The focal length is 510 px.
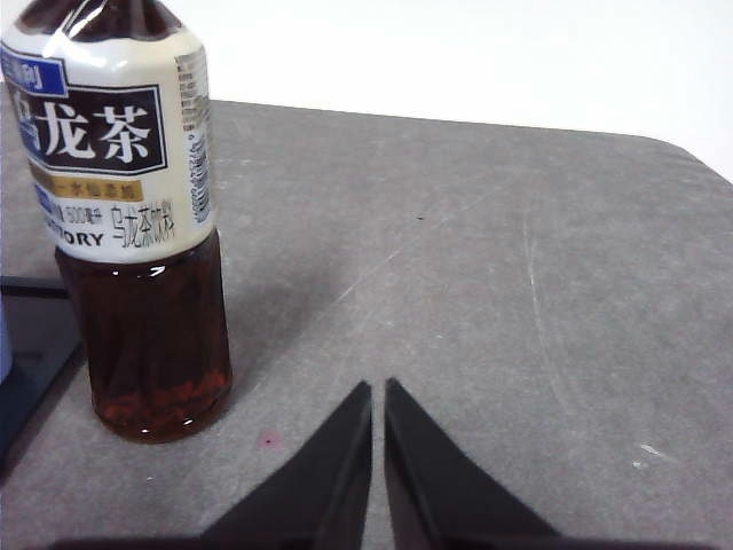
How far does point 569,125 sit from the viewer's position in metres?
0.69

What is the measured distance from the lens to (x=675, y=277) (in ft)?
1.36

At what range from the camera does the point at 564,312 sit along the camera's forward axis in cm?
36.0

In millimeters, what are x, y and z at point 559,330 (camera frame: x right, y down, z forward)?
(122, 38, 343)

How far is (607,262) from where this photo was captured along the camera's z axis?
0.42 metres

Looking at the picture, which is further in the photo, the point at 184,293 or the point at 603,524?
the point at 603,524

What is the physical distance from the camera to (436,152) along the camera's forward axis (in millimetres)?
605

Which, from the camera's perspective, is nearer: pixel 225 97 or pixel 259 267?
pixel 259 267

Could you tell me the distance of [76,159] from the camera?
0.539 feet

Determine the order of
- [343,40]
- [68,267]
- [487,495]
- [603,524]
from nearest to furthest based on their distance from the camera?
[487,495] → [68,267] → [603,524] → [343,40]

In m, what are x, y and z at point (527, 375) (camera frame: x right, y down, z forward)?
(0.089, 0.060, 0.303)

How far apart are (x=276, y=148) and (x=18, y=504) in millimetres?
422

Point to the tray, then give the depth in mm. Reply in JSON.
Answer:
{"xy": [29, 345], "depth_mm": 277}

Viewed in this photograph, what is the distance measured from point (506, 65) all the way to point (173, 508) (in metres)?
0.62

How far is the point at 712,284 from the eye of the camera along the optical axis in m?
0.41

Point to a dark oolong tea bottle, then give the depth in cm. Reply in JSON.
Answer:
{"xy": [127, 219], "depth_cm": 17.7}

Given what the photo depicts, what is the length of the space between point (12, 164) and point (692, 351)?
56.4 centimetres

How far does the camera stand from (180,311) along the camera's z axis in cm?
21.0

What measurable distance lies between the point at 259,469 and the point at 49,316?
16.2 centimetres
